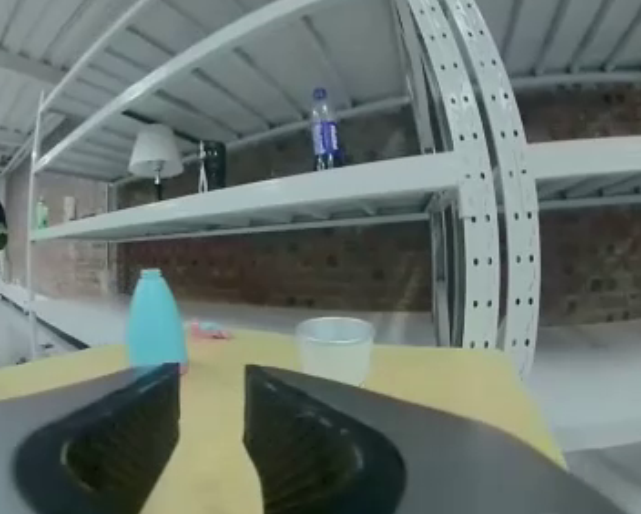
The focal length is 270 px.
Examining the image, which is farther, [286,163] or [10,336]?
[10,336]

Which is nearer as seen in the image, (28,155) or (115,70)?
(115,70)

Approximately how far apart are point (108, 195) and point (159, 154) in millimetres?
1184

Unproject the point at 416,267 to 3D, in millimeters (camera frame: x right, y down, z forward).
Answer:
(356, 39, 1078)

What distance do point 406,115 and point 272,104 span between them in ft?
1.738

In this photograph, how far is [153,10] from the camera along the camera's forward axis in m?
0.647

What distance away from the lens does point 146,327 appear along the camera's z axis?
0.321 metres

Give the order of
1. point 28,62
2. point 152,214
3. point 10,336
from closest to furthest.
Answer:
point 152,214 → point 28,62 → point 10,336

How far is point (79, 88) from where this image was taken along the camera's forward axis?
0.905 metres

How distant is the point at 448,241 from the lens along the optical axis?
953mm

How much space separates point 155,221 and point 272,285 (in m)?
0.690

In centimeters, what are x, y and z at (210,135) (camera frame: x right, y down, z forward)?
(-46.3, -54.5, 108.4)

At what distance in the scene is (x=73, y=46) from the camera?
54.16 inches

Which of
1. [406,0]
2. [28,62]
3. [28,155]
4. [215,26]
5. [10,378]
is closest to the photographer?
[10,378]

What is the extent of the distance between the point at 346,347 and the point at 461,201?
0.298m

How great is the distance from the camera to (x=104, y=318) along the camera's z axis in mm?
920

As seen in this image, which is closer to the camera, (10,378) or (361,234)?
(10,378)

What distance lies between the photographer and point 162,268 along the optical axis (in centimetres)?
143.0

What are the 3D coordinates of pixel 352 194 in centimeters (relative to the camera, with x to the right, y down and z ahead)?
(5.7, -10.6, 48.4)

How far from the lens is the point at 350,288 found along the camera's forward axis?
3.781 feet

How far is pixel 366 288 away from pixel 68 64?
10.828 feet

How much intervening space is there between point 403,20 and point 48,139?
376.1 centimetres

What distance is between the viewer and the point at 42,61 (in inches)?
52.44
